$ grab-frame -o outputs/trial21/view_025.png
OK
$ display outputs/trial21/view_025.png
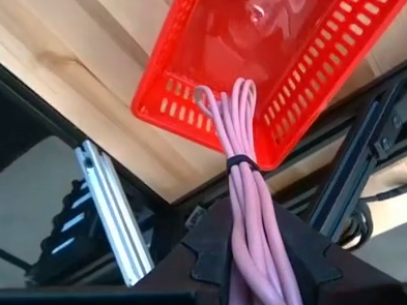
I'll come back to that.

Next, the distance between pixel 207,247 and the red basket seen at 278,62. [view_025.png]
0.224 m

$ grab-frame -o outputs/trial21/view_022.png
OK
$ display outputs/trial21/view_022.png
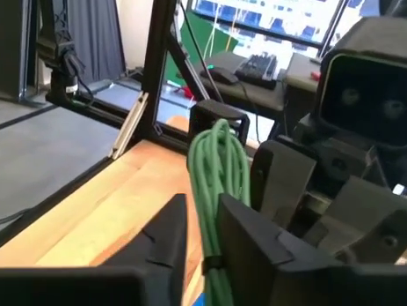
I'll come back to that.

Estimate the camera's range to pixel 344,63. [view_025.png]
0.215 m

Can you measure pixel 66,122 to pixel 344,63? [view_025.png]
0.235 m

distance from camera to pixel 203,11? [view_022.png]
3.365 m

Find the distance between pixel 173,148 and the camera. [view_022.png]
0.644 m

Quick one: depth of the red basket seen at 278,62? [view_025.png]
0.267 m

